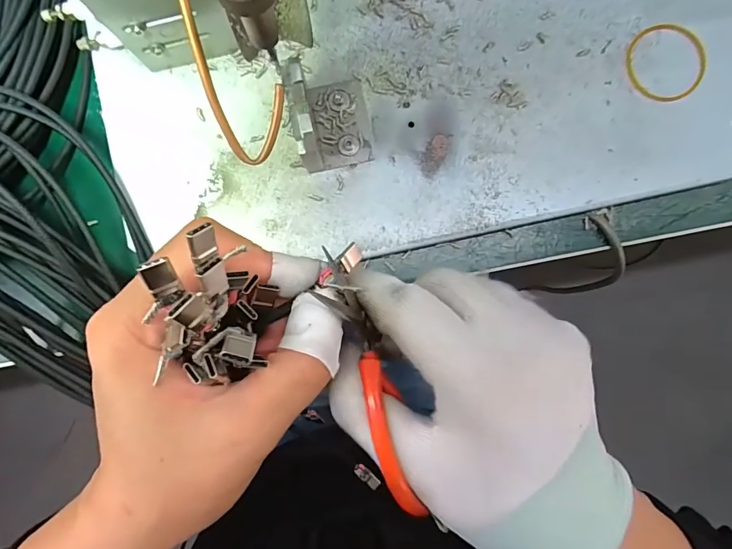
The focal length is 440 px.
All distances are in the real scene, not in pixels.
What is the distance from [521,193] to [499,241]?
0.032 metres

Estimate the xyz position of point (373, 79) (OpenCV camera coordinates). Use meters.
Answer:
(0.004, -0.117, 0.261)

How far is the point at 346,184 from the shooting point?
25.9 cm

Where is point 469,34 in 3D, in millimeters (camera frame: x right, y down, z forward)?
(62, -145, 263)

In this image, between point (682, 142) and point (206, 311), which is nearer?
point (206, 311)

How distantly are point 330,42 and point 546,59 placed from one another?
0.429 feet

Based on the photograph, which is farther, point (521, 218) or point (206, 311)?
point (521, 218)

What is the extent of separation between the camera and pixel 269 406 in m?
0.141

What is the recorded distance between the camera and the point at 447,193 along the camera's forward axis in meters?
0.259

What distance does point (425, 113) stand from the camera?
261mm

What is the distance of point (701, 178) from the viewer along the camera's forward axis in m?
0.256

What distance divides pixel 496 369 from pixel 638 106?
0.705 ft

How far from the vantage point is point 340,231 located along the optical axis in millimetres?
258

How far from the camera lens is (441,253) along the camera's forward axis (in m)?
0.271

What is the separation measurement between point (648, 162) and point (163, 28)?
28.4 cm

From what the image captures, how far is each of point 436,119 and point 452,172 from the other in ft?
0.109

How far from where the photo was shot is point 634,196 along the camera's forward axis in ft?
0.850

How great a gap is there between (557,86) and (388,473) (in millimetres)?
237

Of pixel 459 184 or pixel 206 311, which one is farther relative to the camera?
pixel 459 184

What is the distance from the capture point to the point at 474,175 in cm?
25.9

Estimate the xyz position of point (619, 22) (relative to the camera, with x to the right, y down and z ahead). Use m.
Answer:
(0.153, -0.152, 0.263)
